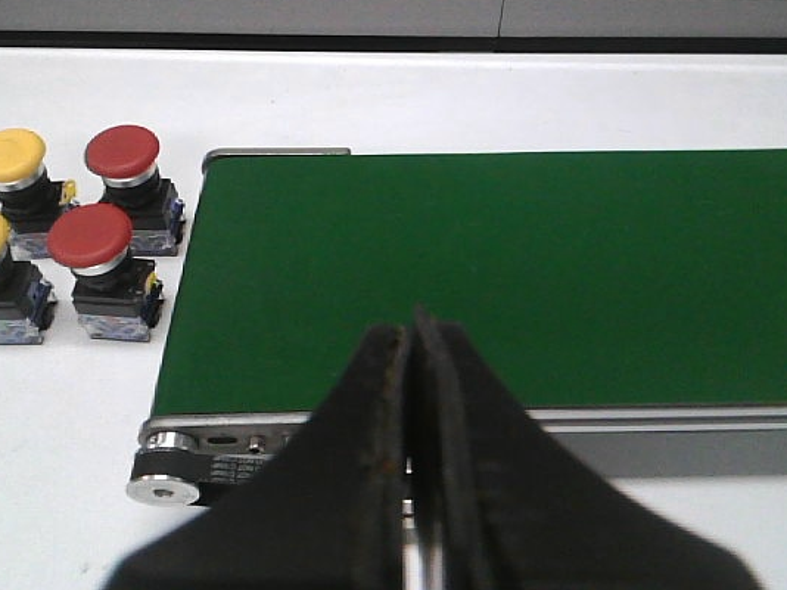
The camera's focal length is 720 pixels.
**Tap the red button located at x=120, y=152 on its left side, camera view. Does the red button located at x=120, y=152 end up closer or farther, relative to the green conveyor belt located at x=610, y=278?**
closer

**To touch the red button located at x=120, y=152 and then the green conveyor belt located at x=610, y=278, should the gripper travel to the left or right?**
right

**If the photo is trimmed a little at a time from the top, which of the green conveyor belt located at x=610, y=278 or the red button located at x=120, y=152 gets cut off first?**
the red button

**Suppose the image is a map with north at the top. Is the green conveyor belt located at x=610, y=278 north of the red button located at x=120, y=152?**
no

